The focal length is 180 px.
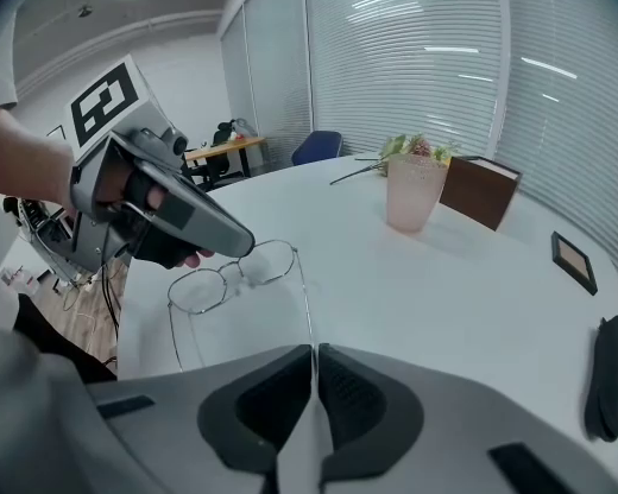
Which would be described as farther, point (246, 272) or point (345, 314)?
point (246, 272)

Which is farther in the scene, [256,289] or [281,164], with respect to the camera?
[281,164]

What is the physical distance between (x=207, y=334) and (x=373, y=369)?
14.3cm

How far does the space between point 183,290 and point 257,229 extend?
135 mm

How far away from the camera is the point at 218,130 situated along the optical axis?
2.450 m

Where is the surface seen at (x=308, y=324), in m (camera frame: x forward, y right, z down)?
(0.145, -0.001, 0.066)

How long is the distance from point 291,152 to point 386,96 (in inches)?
41.57

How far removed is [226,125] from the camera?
235.0 cm

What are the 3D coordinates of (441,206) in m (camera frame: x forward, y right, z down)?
(0.303, 0.259, -0.084)

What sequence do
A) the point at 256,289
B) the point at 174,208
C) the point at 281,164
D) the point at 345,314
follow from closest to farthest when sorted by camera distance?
the point at 174,208
the point at 345,314
the point at 256,289
the point at 281,164

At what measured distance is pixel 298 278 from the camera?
0.617ft

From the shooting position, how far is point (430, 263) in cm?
18.8

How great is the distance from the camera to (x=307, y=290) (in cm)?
17.4

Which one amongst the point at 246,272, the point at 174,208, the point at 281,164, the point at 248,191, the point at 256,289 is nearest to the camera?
the point at 174,208

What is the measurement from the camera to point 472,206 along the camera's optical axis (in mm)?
257

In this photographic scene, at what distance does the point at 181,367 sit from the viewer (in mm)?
115

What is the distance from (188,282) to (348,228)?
0.734 feet

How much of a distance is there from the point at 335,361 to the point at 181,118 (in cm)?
344.7

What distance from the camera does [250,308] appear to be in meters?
0.162

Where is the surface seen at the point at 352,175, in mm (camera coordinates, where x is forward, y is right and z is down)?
(432, 108, -182)

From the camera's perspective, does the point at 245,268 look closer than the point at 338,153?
Yes

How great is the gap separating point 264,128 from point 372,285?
7.280 ft

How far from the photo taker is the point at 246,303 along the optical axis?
0.546ft
